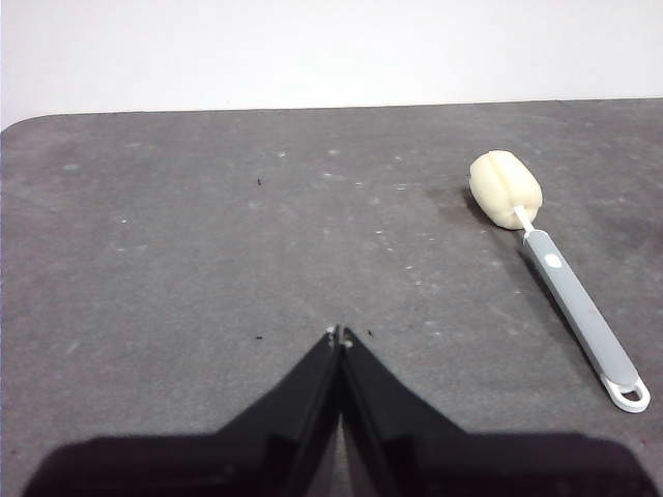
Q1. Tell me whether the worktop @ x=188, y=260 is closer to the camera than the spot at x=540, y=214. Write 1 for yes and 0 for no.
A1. 1

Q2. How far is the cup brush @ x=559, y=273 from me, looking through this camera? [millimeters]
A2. 337 mm

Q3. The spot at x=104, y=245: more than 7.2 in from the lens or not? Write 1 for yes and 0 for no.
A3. 1

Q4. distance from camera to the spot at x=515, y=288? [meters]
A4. 0.354 m

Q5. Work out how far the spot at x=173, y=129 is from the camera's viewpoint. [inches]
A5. 25.3 in

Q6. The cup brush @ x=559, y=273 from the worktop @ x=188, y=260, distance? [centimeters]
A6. 28.1 cm

